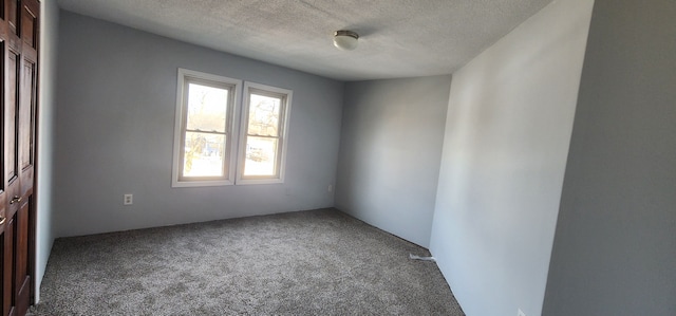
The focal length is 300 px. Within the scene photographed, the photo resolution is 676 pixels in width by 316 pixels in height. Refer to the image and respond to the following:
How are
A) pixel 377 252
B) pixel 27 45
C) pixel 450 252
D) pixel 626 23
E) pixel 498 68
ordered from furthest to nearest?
pixel 377 252
pixel 450 252
pixel 498 68
pixel 27 45
pixel 626 23

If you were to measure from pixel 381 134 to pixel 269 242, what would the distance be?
2.07m

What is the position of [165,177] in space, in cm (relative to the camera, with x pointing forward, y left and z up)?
(344, 198, -22)

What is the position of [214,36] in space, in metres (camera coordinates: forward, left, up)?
(3.01, 1.23, 1.22)

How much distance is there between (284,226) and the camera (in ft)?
12.9

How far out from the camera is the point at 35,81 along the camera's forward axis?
5.79 ft

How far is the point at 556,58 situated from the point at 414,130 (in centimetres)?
226

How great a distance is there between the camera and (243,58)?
3.79 meters

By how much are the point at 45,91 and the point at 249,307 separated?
2.11 meters

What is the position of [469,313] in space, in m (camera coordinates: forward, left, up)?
(2.28, -1.00, -1.18)

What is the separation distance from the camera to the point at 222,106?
3.81m

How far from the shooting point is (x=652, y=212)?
4.58 ft

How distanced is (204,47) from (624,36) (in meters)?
3.61

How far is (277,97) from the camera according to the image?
14.0 feet

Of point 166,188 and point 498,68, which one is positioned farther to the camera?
point 166,188

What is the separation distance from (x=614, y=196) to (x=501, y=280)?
816 millimetres

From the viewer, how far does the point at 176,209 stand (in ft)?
11.7

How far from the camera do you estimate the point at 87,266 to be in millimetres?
2465

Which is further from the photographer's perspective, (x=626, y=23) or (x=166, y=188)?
(x=166, y=188)

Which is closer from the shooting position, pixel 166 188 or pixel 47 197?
pixel 47 197

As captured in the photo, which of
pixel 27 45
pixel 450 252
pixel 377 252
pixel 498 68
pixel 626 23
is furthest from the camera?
pixel 377 252

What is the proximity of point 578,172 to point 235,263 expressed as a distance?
2.66m

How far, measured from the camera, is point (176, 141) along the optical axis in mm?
3459
